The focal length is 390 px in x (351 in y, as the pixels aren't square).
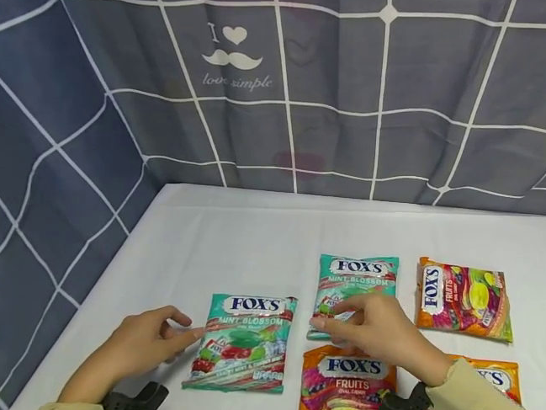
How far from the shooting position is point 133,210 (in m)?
0.788

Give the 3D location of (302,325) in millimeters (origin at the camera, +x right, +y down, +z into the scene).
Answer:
(46, 203, 598)

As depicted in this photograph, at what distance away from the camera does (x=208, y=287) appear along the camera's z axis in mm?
665

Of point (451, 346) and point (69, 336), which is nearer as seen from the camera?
point (451, 346)

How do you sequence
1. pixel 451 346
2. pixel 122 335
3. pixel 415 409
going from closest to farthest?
pixel 415 409, pixel 122 335, pixel 451 346

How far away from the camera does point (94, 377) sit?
17.55 inches

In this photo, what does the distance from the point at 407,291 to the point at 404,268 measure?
0.154ft

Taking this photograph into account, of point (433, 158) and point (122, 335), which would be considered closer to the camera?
point (122, 335)

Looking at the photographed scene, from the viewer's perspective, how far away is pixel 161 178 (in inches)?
35.39

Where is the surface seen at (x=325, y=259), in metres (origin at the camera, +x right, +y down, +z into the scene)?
(0.093, 0.105, 0.675)

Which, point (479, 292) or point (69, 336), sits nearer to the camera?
point (479, 292)

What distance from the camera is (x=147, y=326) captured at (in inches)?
20.33

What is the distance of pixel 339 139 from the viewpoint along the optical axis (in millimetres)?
670

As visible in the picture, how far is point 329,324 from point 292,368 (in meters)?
0.130

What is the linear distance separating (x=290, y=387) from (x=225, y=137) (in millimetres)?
470

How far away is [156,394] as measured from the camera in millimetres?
464

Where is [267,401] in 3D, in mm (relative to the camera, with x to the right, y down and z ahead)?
(-5, 291, 537)

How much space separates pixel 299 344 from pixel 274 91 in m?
0.433

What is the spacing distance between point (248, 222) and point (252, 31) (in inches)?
14.92

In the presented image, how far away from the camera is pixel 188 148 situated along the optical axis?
0.781 metres

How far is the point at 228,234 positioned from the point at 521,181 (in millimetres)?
544

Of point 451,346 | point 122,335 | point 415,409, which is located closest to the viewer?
point 415,409

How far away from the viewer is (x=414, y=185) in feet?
2.361
